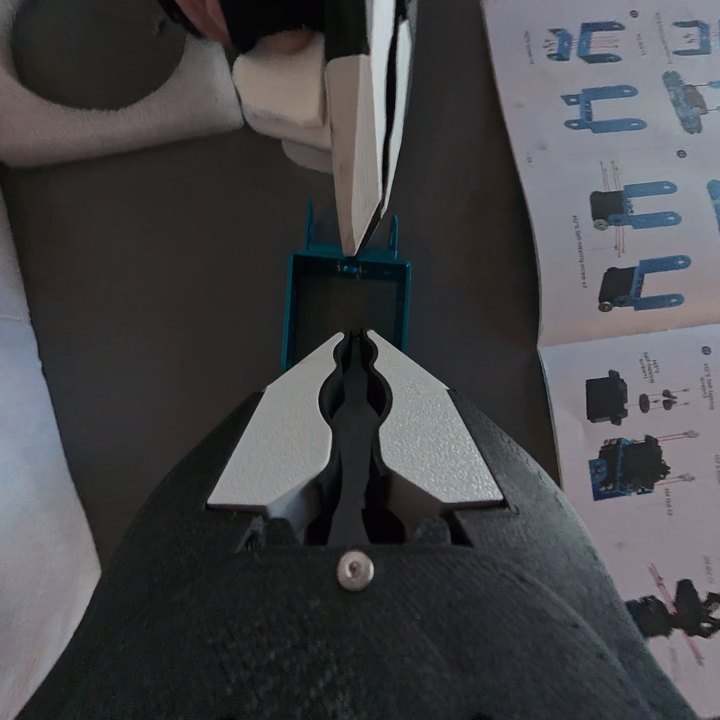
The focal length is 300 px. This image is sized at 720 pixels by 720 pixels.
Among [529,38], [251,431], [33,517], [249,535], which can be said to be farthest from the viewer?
[529,38]

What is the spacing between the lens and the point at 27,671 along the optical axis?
0.108 meters

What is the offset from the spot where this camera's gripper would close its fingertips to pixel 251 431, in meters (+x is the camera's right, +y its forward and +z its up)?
(-0.028, -0.072, -0.033)

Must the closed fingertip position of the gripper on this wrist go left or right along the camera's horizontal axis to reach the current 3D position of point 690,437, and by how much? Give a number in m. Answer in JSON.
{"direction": "right", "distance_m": 0.186}

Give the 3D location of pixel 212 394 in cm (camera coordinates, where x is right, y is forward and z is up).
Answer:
(-7.6, 15.5, -1.8)

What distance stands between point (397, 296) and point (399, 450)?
10.4 cm

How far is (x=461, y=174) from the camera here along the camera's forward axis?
170 mm

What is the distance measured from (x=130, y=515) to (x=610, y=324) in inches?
10.64

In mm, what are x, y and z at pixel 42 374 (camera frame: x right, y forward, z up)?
(-158, 150, -7)

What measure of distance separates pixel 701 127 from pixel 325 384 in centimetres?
26.1

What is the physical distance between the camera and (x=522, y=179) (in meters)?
0.165

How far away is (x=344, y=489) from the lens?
0.157 meters

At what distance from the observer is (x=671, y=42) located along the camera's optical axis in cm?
18.1

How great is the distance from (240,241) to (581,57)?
22.6cm

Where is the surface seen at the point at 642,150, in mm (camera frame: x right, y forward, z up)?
(158, 169, 118)

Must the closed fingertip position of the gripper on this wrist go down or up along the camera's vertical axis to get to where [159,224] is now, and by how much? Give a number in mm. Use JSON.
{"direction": "up", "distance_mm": 57}

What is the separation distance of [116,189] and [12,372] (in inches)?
4.00

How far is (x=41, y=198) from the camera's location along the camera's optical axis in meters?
0.154

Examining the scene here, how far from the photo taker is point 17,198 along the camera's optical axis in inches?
6.04

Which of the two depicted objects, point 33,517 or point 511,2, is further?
point 511,2

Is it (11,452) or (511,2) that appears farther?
(511,2)

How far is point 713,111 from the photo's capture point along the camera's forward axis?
175 millimetres

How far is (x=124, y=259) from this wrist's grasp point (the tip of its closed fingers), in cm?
12.6

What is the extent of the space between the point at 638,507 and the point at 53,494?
0.963 ft

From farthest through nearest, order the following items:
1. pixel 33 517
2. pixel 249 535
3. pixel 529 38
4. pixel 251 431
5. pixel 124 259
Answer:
pixel 529 38 > pixel 124 259 > pixel 33 517 > pixel 251 431 > pixel 249 535

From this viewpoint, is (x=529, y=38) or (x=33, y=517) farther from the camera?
(x=529, y=38)

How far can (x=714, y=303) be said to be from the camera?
16.9cm
